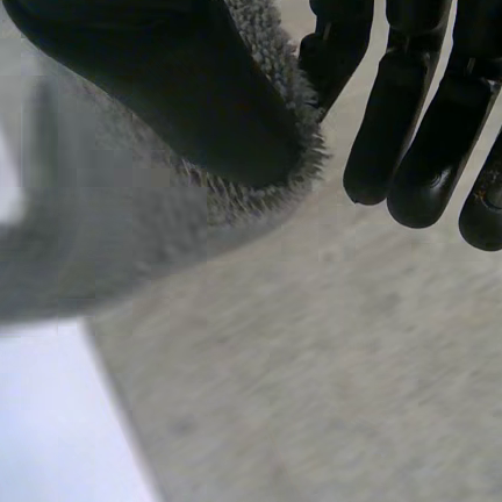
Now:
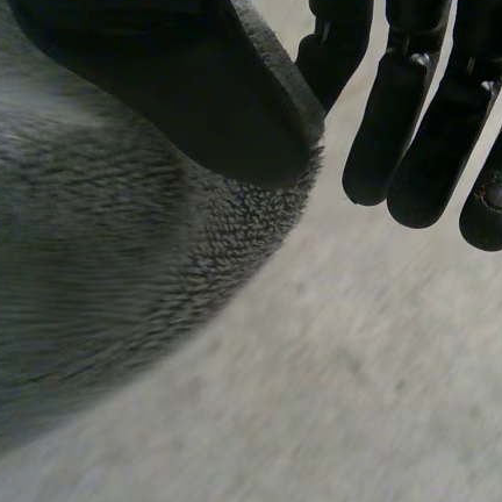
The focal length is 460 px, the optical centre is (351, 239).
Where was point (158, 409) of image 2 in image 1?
[359, 314]
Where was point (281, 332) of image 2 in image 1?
[472, 266]
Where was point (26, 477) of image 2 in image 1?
[259, 346]
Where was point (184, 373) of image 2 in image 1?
[383, 288]
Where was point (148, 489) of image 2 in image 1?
[346, 377]
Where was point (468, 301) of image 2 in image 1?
out of view
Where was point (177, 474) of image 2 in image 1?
[370, 371]
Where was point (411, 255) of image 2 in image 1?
out of view
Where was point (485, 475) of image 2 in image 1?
out of view
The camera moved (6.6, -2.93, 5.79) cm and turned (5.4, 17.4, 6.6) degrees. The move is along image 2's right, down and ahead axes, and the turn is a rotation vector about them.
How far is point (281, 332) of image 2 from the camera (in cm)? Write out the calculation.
In image 1: (472, 266)
Lens distortion: small
With the camera's turn undone = (472, 266) rotated by (-5.4, -17.4, -6.6) degrees = (335, 303)
Disparity in x = 335 - 281 = 54 px
Pixels from centre = 335 - 351 = -16 px
Depth = (focal length × move right - pixels from centre × move ahead) / disparity = (460 × 6.6 - (-16) × 5.79) / 54 = (3036 - (-92.64)) / 54 = 3128.64 / 54 = 57.9 cm
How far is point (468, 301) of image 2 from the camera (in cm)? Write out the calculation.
In image 1: out of view, so can't triangulate
Depth ≈ 62.9 cm
